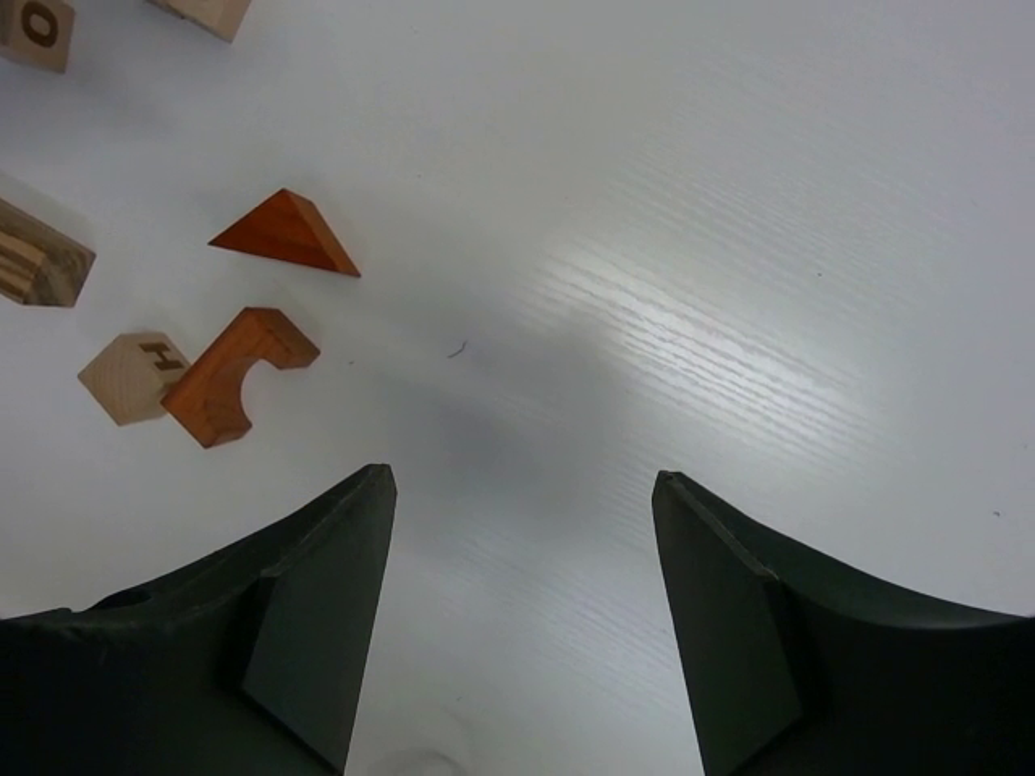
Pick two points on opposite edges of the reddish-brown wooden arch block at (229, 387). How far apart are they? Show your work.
Physical size ≈ 6.4 cm
Opposite edges: (189, 430), (291, 322)
Size in pixels = √((291 − 189)² + (430 − 322)²) = 149 px
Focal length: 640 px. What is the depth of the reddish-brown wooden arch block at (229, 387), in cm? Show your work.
Depth = focal length × physical size ÷ size in pixels = 640 × 6.4 ÷ 149 = 27.5 cm
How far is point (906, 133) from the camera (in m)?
0.264
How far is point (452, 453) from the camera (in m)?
0.295
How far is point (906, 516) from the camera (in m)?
0.280
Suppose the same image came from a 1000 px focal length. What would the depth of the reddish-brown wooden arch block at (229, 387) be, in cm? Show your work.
Depth = focal length × physical size ÷ size in pixels = 1000 × 6.4 ÷ 149 = 43.0 cm
